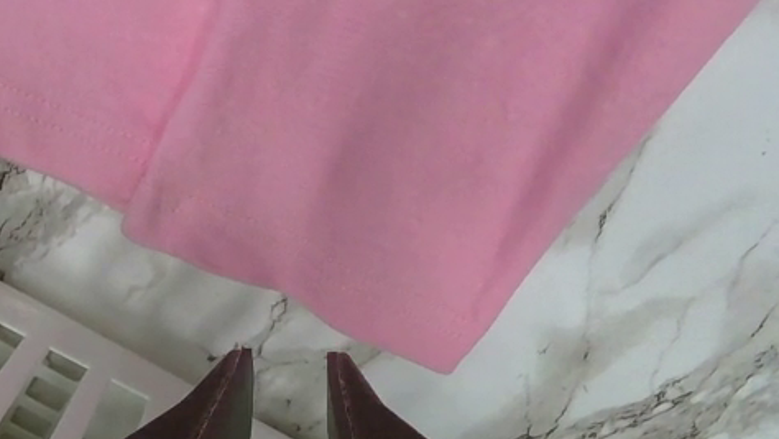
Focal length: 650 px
Right or left: which way to slide the gripper toward the fabric at (342, 94)?
right
